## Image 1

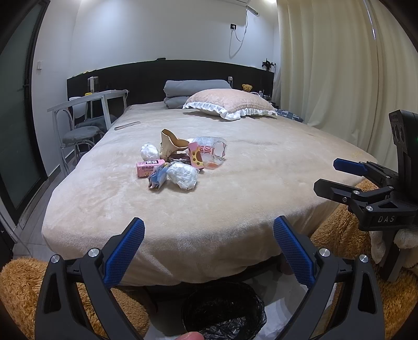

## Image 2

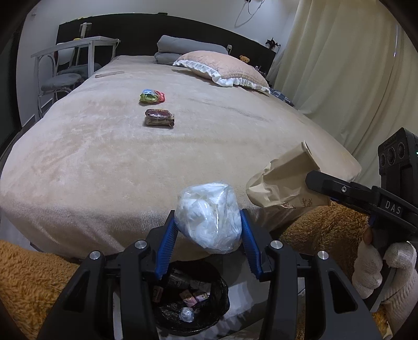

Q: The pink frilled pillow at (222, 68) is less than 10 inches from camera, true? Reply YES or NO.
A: NO
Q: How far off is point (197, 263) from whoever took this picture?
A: 19.2 inches
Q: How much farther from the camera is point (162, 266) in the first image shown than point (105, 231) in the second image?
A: 2.8 inches
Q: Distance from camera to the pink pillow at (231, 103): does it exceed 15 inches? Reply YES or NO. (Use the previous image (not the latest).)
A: YES
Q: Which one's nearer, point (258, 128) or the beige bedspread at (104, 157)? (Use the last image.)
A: The beige bedspread at (104, 157)
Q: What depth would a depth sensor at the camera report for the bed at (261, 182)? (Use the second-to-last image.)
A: 13.8 inches
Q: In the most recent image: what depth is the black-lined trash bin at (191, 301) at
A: 16.4 inches
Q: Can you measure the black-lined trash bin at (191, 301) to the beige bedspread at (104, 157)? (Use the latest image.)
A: 19.9 inches
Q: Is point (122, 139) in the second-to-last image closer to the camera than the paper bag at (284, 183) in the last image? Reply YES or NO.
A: NO
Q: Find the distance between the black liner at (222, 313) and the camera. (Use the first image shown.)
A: 16.0 inches
